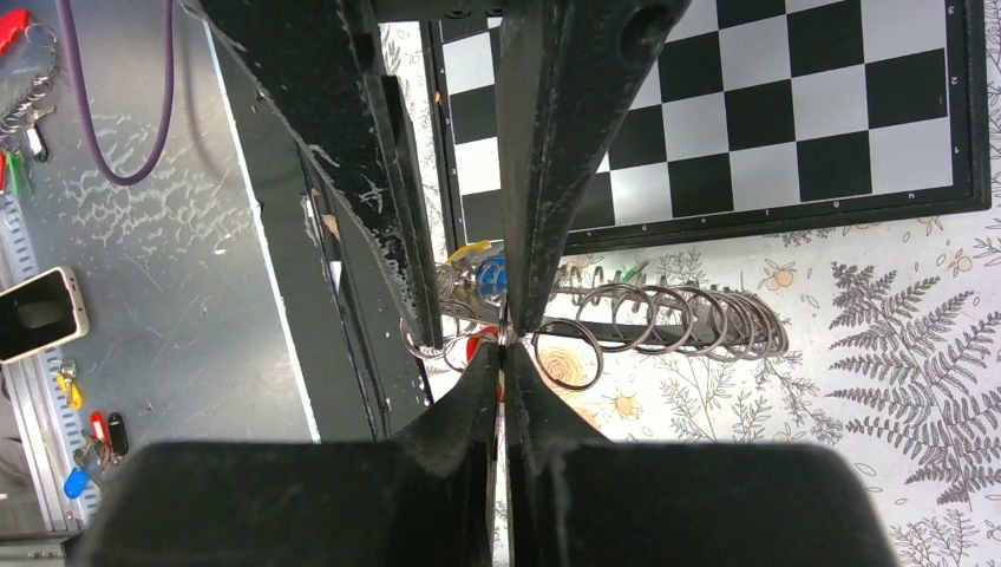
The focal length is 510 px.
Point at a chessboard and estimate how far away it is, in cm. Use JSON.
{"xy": [804, 111], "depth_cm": 28.7}
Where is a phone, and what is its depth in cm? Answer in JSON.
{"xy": [43, 315], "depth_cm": 57.0}
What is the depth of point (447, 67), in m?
0.359
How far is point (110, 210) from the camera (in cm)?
52.5
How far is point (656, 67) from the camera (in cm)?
31.1
